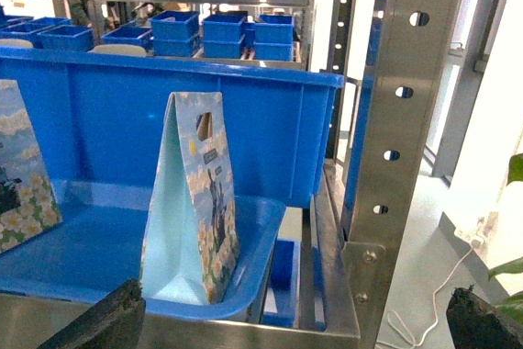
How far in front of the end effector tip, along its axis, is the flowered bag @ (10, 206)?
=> 8.6 inches more.
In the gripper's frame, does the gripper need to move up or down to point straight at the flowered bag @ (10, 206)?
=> Go down.
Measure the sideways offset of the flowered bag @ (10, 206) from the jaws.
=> 9.8 inches to the left.
